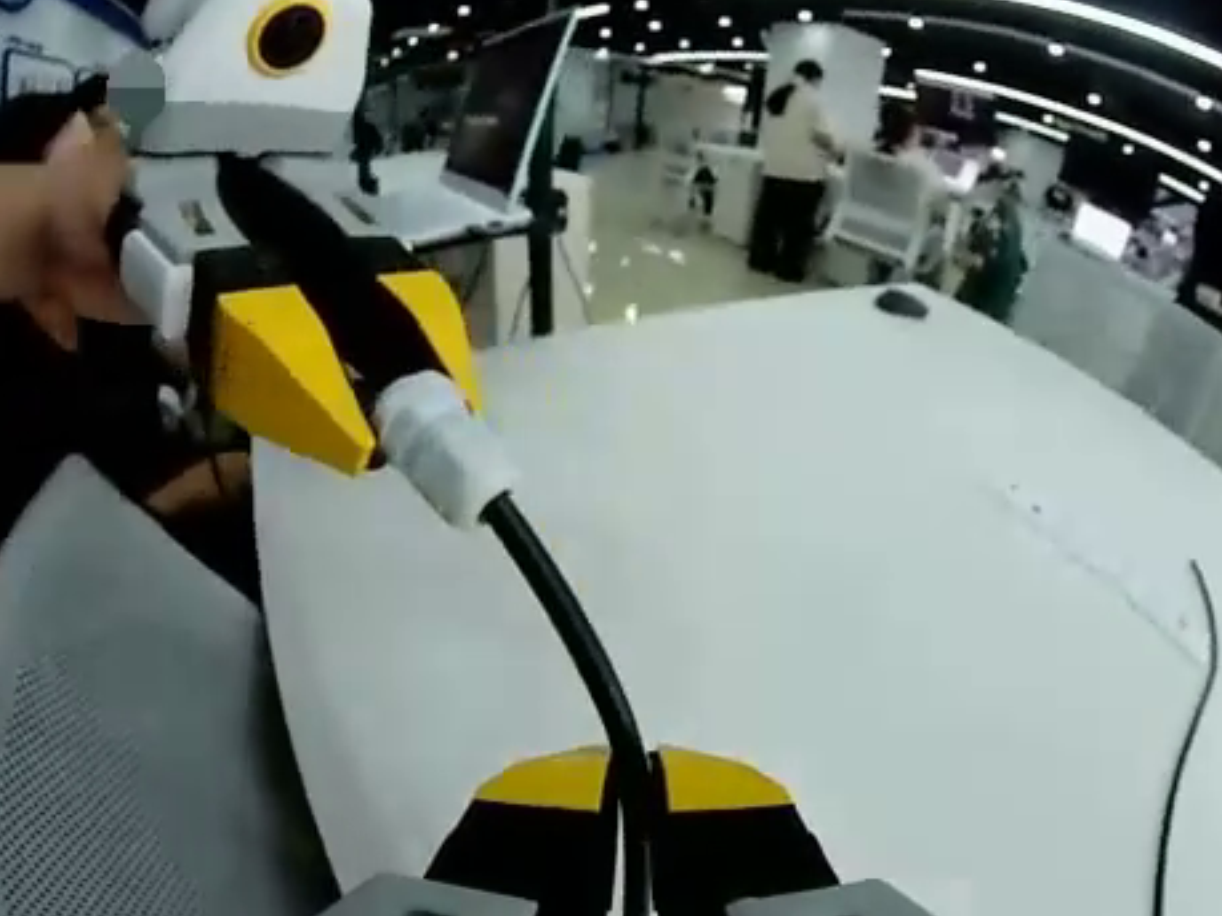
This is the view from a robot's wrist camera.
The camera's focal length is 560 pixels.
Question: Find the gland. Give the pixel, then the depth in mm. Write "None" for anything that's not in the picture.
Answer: (432, 448), 103 mm

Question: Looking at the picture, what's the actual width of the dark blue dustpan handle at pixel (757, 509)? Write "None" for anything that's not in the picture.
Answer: None

